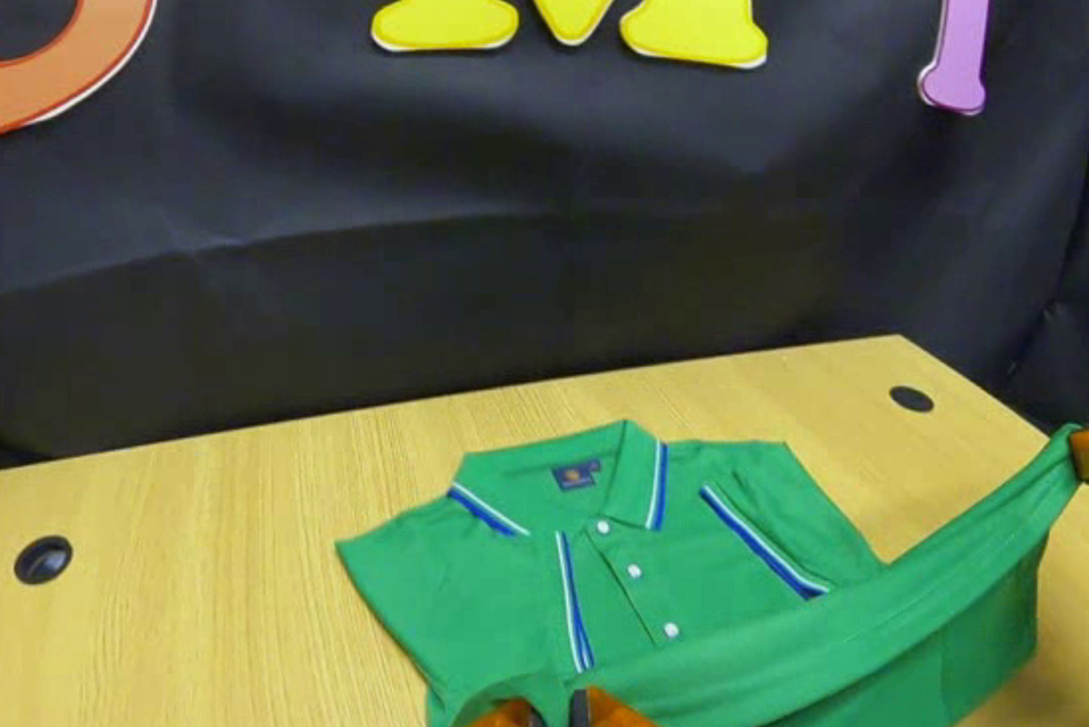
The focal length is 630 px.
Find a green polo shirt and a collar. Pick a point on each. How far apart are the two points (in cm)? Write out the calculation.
Green polo shirt: at (648, 567), depth ≈ 38.5 cm
Collar: at (499, 482), depth ≈ 44.4 cm
Offset across the image ≈ 11.4 cm
Depth offset = 44.4 - 38.5 = 5.9 cm
Straight-line distance = sqrt(offset across the image^2 + depth offset^2) = sqrt(11.4^2 + 5.9^2) = 12.8 cm
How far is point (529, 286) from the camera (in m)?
0.520
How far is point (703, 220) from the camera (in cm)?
53.6
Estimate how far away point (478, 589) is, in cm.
36.2
